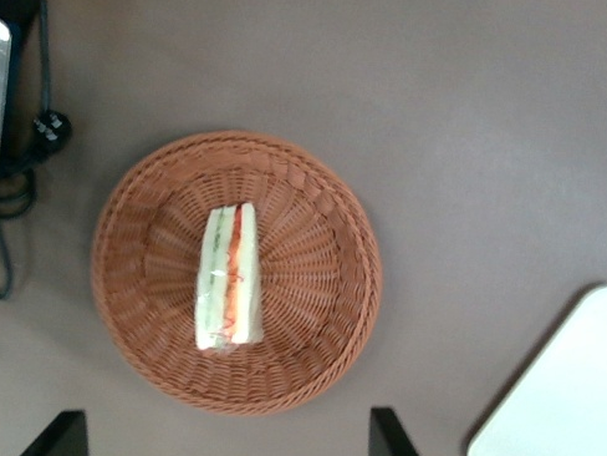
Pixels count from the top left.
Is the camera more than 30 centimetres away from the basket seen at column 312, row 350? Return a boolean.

true

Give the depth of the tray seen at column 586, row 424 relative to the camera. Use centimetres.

53.3 centimetres

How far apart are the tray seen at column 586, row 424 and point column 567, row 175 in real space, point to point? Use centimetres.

27.9 centimetres

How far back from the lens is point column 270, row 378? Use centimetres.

52.0 centimetres

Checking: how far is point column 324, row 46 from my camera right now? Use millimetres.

492 millimetres

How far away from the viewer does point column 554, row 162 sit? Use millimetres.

496 millimetres

